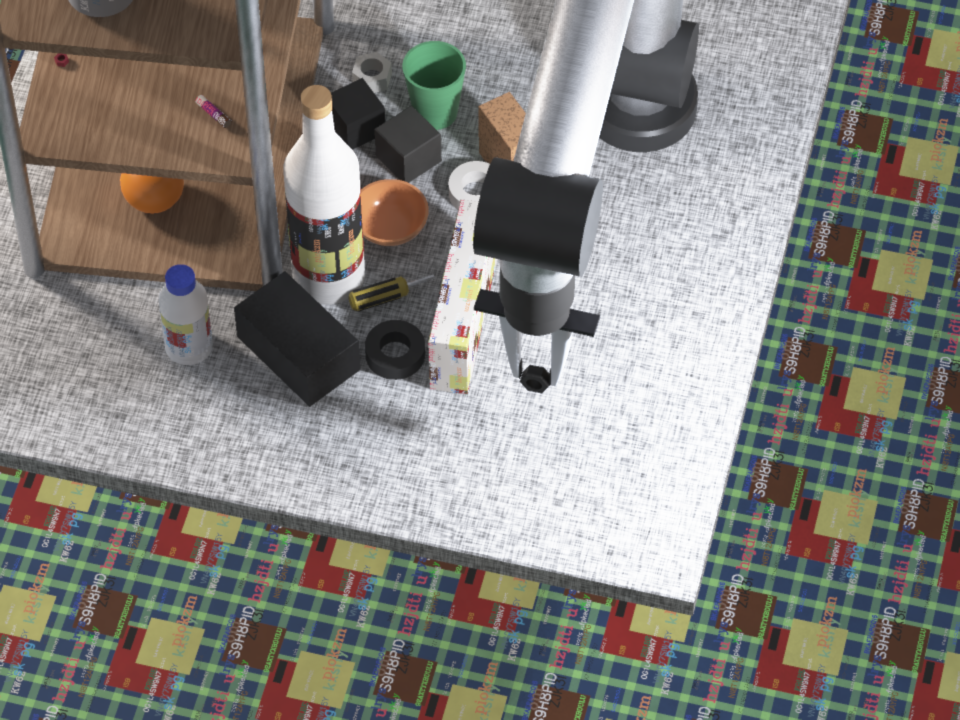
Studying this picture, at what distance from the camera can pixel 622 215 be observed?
3.869m

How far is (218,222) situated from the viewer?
12.633ft

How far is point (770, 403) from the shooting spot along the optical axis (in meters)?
4.812

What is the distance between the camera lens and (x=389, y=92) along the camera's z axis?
3963 mm

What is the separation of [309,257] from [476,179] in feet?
0.795

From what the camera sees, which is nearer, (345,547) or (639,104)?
(639,104)

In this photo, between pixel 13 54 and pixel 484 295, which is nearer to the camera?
pixel 484 295

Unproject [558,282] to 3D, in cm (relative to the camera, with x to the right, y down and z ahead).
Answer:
(7.3, -7.2, 341.3)

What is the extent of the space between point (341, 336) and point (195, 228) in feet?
0.766

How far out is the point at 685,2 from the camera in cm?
403.0

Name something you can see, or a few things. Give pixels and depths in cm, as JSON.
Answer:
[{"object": "cube", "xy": [356, 113], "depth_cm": 388.8}, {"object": "box", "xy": [456, 308], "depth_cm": 369.7}]

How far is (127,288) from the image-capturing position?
12.535 ft

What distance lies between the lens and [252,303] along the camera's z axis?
12.276 ft

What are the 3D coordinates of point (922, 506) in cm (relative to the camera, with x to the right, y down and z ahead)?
(57.1, 18.9, 472.2)

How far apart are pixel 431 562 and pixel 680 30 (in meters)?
1.076

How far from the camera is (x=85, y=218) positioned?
12.646 ft

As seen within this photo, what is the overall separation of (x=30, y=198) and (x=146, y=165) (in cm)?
14.2

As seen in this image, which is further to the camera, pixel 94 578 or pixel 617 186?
pixel 94 578
